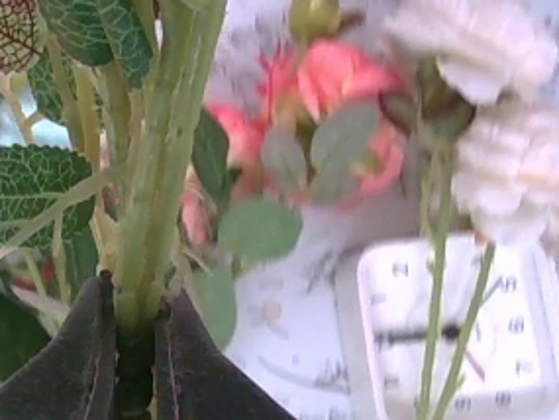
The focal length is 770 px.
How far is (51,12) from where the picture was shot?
0.112 meters

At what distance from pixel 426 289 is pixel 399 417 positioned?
0.057 meters

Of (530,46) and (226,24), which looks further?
(226,24)

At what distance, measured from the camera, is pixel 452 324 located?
0.355m

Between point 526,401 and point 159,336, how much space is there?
0.279 meters

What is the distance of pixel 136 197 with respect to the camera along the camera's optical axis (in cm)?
12.0

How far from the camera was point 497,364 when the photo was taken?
35.5 centimetres

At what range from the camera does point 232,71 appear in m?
0.396

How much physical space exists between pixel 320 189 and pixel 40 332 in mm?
143

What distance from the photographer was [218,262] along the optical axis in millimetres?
343

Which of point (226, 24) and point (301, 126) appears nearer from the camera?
point (301, 126)

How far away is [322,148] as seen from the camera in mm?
341

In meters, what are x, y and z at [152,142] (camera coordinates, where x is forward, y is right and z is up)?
(0.115, -0.019, 0.010)

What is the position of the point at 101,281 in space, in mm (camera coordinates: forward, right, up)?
(138, -33, -13)

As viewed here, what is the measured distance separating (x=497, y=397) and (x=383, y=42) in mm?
163

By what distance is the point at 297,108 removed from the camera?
1.139ft

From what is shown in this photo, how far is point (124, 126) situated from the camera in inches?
4.70

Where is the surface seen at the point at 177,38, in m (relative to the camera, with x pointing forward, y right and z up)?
(0.107, -0.014, 0.024)

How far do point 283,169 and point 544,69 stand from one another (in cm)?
11.3

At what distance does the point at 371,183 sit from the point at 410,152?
0.023 meters
